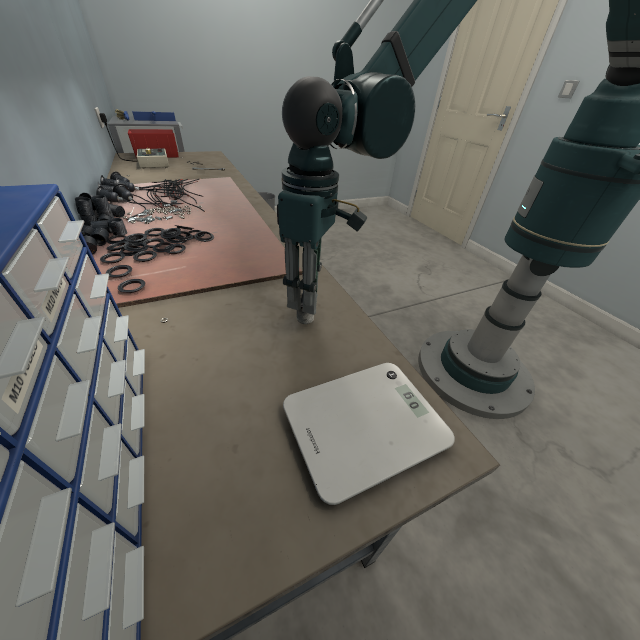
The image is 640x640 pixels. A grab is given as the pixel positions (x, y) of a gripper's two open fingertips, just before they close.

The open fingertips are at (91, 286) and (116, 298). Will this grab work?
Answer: No

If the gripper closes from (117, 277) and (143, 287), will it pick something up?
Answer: No

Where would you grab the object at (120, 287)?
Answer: [[113, 292], [150, 282]]

